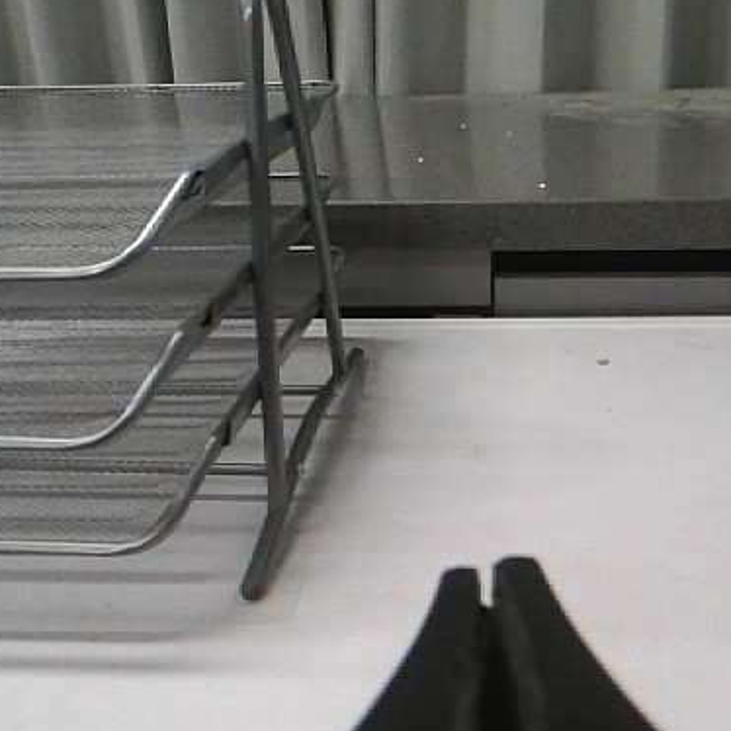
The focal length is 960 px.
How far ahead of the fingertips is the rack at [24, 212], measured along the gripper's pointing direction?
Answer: 36.8 cm.
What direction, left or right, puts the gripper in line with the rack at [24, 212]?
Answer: Left.
